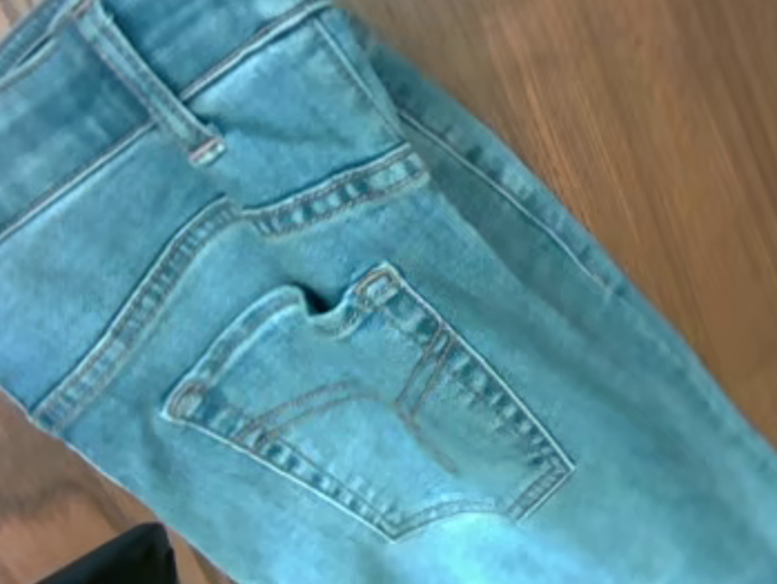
**Question:** Sweeping your gaze down the frame from its upper edge, which would you notice first, the waistband at [159, 45] or the stitched back pocket at [350, 393]?
**Answer:** The waistband

**Question:** Between the claim that the waistband at [159, 45] is further left than the stitched back pocket at [350, 393] and the claim that the stitched back pocket at [350, 393] is further left than the waistband at [159, 45], which is mistaken, the first claim or the second claim?
**Answer:** The second claim

**Question:** Suppose the waistband at [159, 45] gets packed so it sits right over the stitched back pocket at [350, 393]. In the photo, does the waistband at [159, 45] move left or right?
**Answer:** Right

